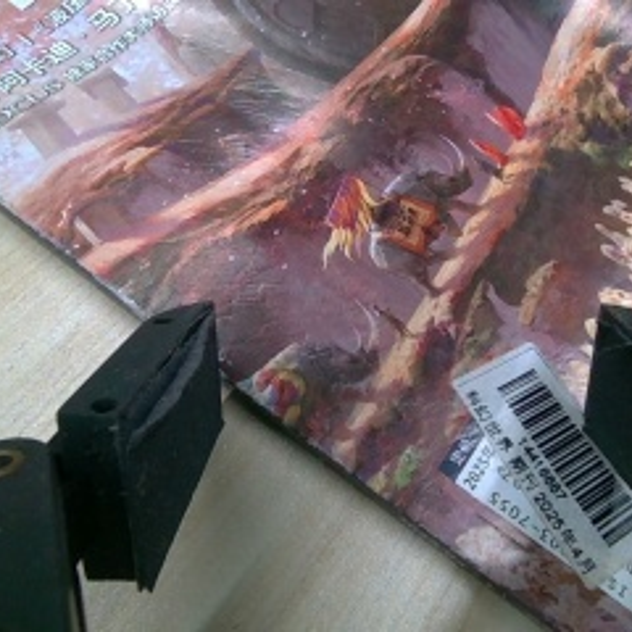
Next: overall length of the barcode sticker at 604,525. [mm] around 40 mm
What's the depth of the barcode sticker at 604,525 in this frame, in mm? around 97 mm
